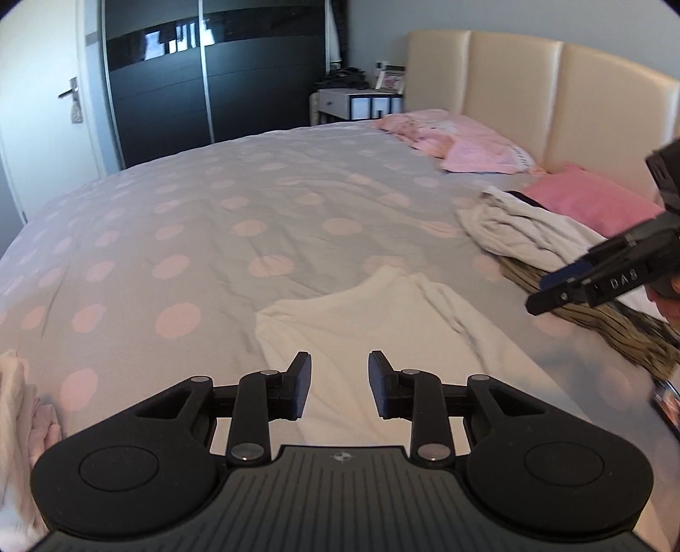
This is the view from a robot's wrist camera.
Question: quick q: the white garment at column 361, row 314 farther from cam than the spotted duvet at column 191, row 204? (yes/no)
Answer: no

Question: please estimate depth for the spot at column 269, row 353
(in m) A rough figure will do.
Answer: I'd say 0.37 m.

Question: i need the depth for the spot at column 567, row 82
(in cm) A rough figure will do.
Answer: The depth is 72 cm.

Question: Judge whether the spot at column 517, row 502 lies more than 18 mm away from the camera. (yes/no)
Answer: yes

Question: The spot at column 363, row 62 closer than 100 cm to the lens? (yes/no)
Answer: no

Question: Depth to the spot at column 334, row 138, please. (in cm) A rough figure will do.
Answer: 117 cm from the camera.

